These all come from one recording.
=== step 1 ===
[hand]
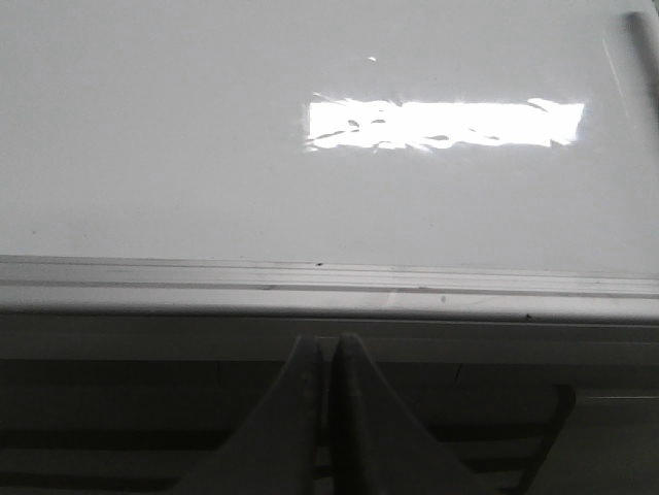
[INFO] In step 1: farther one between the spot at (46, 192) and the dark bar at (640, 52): the dark bar at (640, 52)
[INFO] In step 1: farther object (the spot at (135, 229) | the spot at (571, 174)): the spot at (571, 174)
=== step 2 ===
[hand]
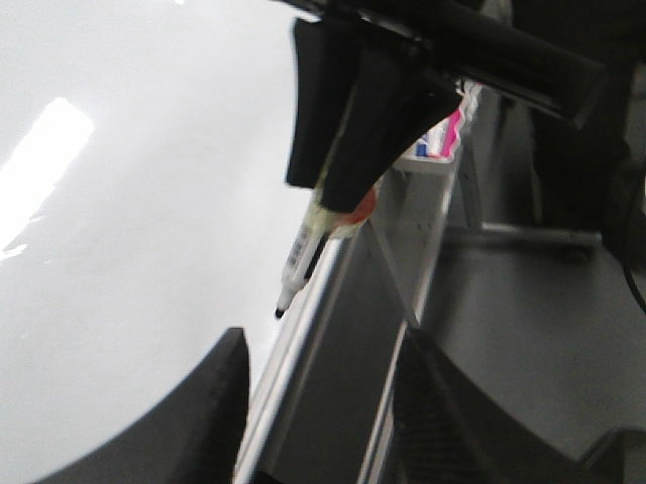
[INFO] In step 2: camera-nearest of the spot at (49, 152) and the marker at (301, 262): the marker at (301, 262)
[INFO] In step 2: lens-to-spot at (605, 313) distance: 1.216 m
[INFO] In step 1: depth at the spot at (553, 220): 0.220 m
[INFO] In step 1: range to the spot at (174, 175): 0.204 m
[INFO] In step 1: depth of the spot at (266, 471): 0.064 m
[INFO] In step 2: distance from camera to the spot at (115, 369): 0.319 m
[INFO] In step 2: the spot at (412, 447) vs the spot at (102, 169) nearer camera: the spot at (412, 447)
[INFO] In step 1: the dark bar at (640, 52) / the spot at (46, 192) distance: 0.277 m
